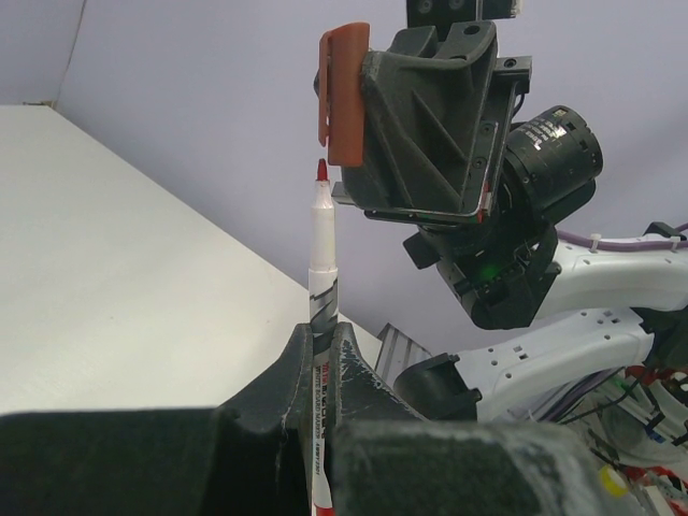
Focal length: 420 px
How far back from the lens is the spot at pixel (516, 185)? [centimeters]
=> 26.6 centimeters.
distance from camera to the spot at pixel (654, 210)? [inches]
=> 24.2 inches.
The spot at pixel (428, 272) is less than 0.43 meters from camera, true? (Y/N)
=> N.
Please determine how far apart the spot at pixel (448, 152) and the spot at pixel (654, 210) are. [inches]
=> 23.6 inches.
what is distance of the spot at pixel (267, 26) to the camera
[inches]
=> 25.6 inches.
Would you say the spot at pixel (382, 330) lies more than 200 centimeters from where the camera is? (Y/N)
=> N.
